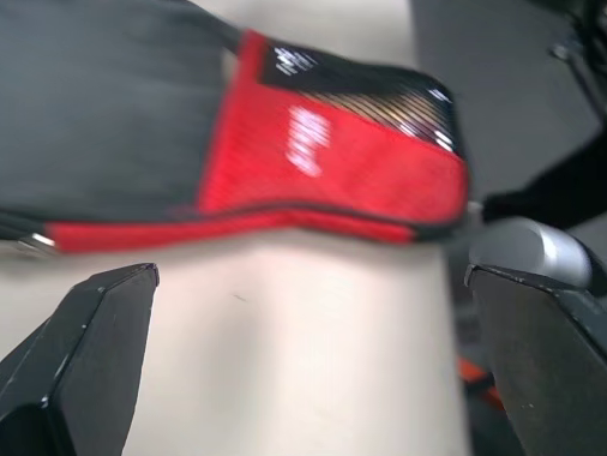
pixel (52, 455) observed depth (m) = 0.058
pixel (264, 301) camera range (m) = 0.177
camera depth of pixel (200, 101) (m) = 0.220
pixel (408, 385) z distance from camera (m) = 0.170
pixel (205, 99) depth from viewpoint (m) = 0.221
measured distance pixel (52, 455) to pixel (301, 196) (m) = 0.139
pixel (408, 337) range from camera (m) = 0.181
